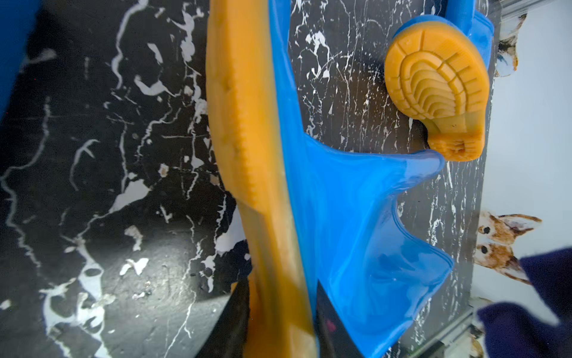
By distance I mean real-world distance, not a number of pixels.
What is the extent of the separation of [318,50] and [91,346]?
0.264 metres

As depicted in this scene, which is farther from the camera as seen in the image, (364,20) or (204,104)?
(364,20)

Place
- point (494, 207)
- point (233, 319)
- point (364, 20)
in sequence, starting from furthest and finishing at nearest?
point (494, 207), point (364, 20), point (233, 319)

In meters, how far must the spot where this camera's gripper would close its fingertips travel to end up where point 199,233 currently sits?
0.077

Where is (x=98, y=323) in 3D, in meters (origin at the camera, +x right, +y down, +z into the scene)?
(-0.107, 0.082, 0.118)

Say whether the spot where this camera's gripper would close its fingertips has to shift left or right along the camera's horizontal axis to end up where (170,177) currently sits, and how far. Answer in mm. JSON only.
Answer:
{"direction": "left", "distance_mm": 72}

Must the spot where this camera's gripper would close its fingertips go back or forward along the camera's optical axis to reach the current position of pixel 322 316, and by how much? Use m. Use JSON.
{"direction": "back", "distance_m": 0.022}

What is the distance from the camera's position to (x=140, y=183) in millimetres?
124

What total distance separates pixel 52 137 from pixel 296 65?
171 millimetres

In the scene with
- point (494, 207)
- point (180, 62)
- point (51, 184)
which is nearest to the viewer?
point (51, 184)

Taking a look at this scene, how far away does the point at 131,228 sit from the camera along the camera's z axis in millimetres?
123

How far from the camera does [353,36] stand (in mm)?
217

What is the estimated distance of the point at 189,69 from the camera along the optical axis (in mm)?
135

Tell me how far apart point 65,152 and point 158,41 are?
79mm

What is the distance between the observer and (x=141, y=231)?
0.126 m

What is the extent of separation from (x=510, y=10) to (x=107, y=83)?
85.2cm

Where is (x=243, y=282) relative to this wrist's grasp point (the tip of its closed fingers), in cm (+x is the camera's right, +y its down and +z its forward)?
(-1.6, -0.6, -0.6)

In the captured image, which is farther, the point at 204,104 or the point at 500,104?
the point at 500,104

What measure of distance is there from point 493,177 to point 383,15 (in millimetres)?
534

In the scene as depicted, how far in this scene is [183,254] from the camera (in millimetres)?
140

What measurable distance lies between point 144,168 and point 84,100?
1.71 inches

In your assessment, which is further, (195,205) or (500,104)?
(500,104)

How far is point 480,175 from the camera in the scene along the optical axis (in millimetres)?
485

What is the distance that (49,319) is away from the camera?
0.107m

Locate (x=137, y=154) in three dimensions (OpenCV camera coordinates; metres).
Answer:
(-0.087, -0.012, 0.122)

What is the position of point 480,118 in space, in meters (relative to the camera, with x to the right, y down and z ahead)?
(0.246, -0.064, 0.243)

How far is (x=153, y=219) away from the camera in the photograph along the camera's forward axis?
12.9cm
